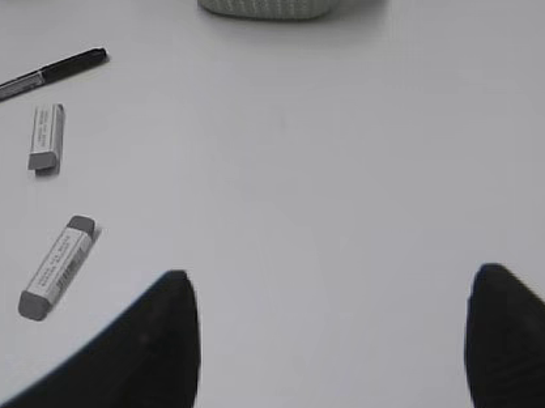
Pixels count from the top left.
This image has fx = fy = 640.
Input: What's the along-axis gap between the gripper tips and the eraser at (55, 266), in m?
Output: 0.228 m
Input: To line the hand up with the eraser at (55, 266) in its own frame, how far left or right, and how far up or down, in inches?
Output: 6.3 in left and 5.0 in down
